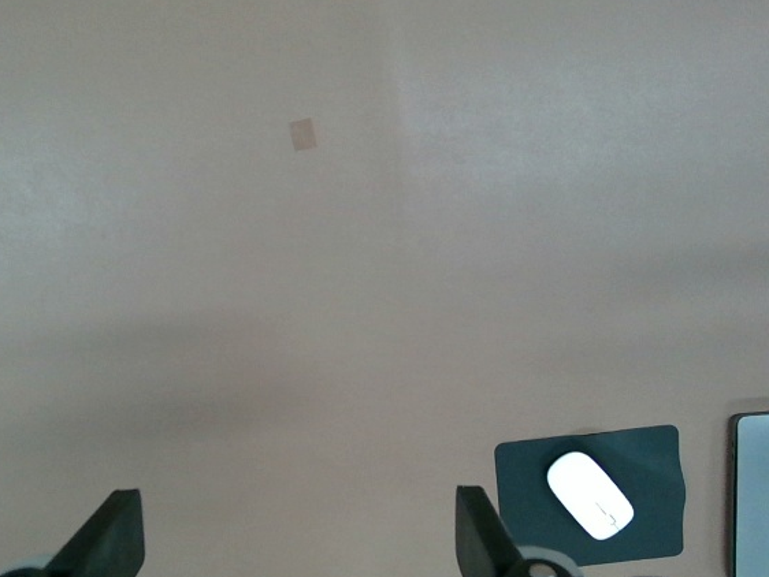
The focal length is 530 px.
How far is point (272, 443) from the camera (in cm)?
59.0
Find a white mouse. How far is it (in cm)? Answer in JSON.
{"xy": [579, 481], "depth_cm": 57.6}
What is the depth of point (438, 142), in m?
0.541
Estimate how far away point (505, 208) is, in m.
0.551
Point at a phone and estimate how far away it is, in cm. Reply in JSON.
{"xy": [749, 428], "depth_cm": 57.6}
